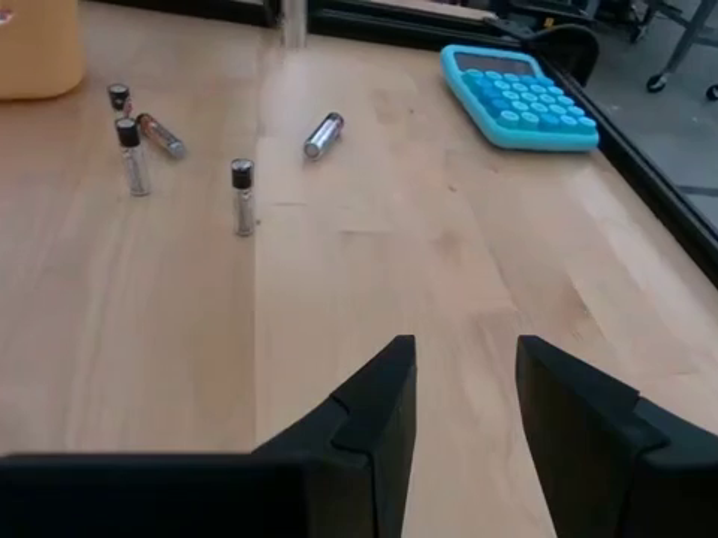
If the calculator were pushed farther away from the gripper in the camera view, which side of the gripper would it end up on, left or right?
Answer:
Right
Looking at a transparency of this image from the side where it reads correctly, is the calculator to the right or left?
Answer:
Right
